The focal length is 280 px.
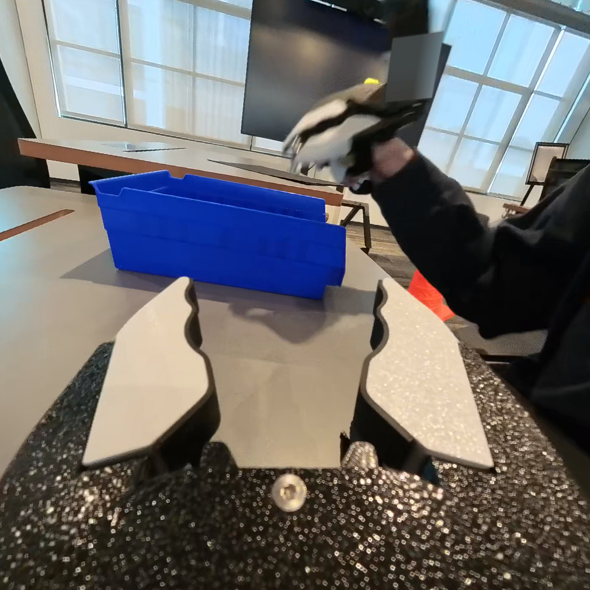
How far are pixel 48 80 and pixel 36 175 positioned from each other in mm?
3085

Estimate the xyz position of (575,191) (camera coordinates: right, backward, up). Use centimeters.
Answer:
(27.7, -29.1, 10.3)

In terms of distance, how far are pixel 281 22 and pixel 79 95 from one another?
259.8cm

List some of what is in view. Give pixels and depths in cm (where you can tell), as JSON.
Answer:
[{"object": "orange cone", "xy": [425, 293]}, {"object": "dark sleeve", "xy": [476, 250], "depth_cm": 34.7}, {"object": "large dark screen", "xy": [314, 62], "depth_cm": 234.4}, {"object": "grey table", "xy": [22, 324], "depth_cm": 23.2}]

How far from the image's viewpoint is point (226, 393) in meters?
0.211

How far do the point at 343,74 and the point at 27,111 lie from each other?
343.7cm

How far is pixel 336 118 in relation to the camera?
299 mm

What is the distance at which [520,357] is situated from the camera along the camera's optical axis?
325mm

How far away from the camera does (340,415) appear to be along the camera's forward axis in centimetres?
21.3

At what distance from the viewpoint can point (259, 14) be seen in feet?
7.023

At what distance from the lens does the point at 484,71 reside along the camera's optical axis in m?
3.729

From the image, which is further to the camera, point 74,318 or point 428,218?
point 428,218

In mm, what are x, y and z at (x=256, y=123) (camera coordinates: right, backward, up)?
(-339, -2459, 1496)

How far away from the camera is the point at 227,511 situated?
0.153ft

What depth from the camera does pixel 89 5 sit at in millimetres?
2877

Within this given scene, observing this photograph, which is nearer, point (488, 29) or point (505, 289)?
point (505, 289)

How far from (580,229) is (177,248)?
0.419 m

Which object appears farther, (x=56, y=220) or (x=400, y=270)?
(x=400, y=270)
